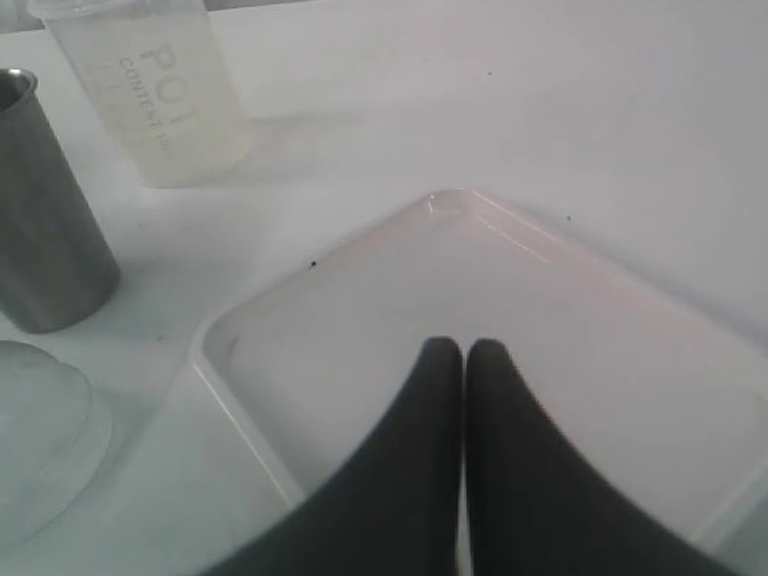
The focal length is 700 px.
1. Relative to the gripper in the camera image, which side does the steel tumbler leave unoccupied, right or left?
right
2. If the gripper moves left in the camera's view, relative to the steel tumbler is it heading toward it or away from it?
toward it
